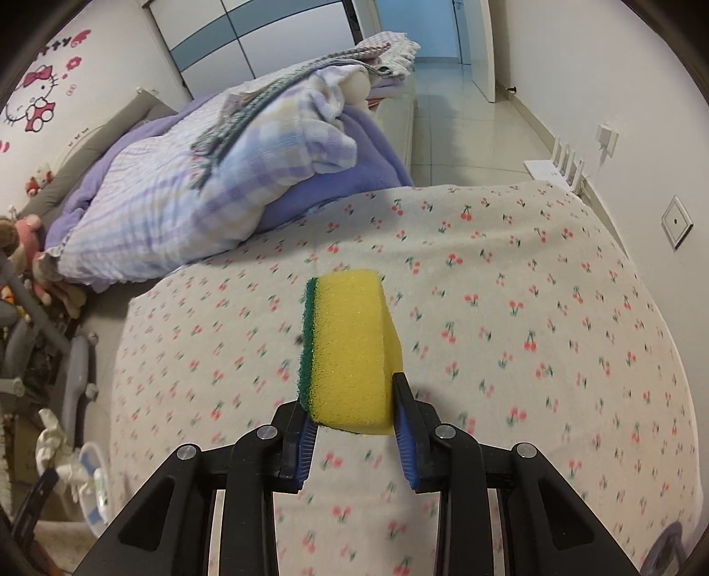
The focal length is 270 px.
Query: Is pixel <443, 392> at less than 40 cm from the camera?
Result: yes
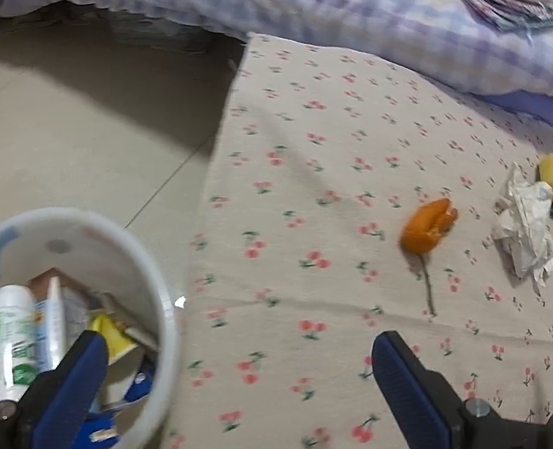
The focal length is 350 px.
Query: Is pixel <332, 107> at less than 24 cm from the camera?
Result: no
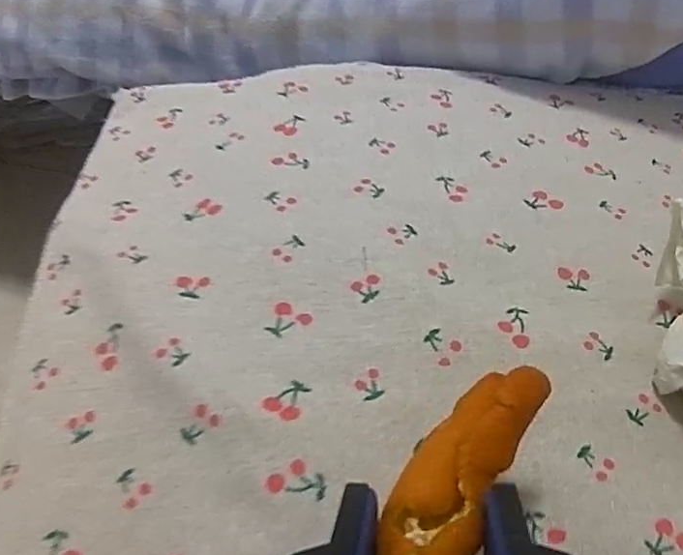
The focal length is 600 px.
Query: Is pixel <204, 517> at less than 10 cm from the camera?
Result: no
